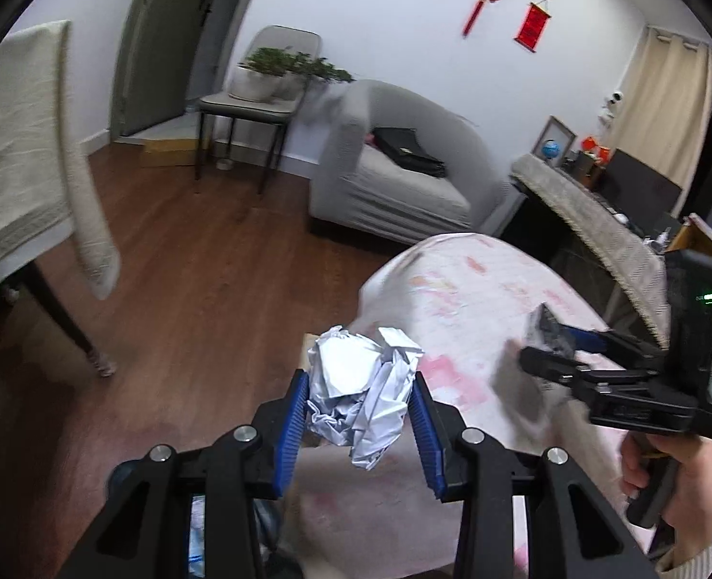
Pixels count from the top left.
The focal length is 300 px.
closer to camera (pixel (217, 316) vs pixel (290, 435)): pixel (290, 435)
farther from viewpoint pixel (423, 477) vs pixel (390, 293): pixel (390, 293)
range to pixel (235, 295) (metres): 0.834
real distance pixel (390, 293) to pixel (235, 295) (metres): 0.675
